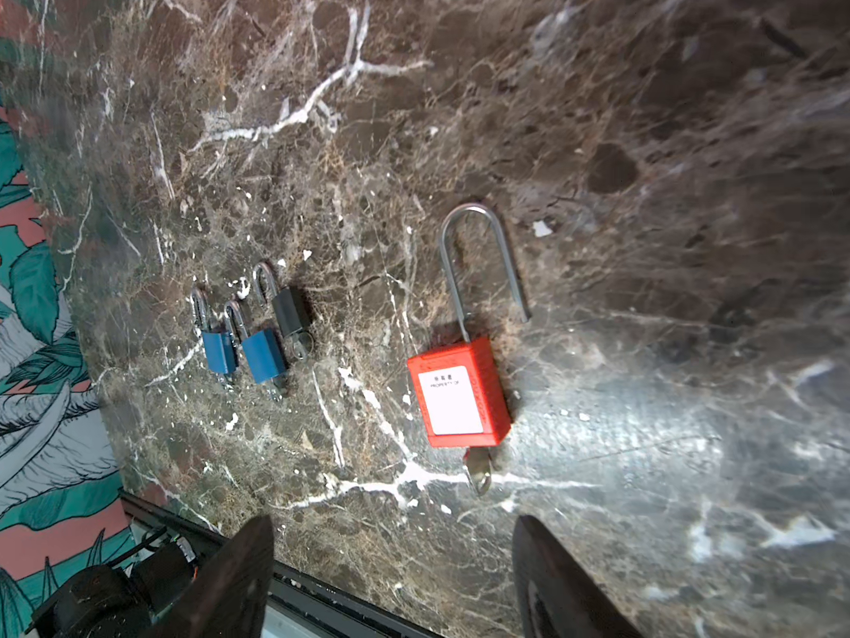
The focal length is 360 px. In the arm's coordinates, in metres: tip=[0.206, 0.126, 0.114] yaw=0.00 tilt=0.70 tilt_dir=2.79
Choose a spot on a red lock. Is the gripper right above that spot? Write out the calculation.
Red lock: at (459, 394)
Going straight down, the gripper lands at: (517, 397)
Gap right in the image: about -0.021 m
Gap up in the image: about 0.004 m
Image right, in the arm's axes = (cos(yaw), sin(yaw)) = (cos(0.00), sin(0.00)) = (1.000, 0.000)
Image up, in the arm's axes = (-sin(yaw), cos(yaw)) = (0.000, 1.000)
Move = gap right * image right + gap up * image up = -0.021 * (1.000, 0.000) + 0.004 * (0.000, 1.000) = (-0.021, 0.004) m
New position = tip + move = (0.206, 0.126) + (-0.021, 0.004) = (0.185, 0.130) m
Distance to move = sqrt((-0.021)^2 + 0.004^2) = 0.021 m
Lined up (within 0.02 m)? 0.021 >= 0.02, so no
